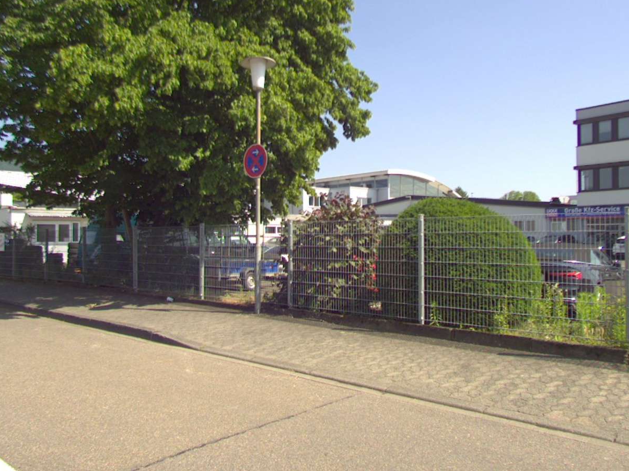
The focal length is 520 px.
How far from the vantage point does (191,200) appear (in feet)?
37.0

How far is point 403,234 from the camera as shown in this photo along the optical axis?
7776 mm

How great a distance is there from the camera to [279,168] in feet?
39.1

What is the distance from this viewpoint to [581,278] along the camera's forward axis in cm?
748

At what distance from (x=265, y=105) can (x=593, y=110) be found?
3718 centimetres

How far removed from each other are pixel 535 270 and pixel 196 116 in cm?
688

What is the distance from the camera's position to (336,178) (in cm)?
955

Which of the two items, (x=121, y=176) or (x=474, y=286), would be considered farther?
(x=121, y=176)

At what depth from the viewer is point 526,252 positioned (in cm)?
758

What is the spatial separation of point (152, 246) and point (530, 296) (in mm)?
10048

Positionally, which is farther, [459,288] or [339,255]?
[339,255]

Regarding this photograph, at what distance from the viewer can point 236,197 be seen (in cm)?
1101

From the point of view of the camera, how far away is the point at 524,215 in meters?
6.48

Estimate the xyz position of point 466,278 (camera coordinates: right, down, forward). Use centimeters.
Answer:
(213, 59, 735)

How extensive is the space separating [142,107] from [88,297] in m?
3.93

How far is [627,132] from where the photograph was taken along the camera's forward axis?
37522mm

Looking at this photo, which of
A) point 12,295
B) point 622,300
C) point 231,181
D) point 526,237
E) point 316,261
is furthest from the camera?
point 12,295

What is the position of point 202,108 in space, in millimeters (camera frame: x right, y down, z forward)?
(-2307, -2547, 10625)

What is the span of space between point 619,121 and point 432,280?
37528mm

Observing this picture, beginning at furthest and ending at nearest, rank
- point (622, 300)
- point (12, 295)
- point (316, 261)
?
point (12, 295)
point (316, 261)
point (622, 300)

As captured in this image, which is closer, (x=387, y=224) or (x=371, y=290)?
(x=387, y=224)

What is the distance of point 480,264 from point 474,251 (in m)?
0.20

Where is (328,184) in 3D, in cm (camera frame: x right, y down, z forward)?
(26, -95, 985)
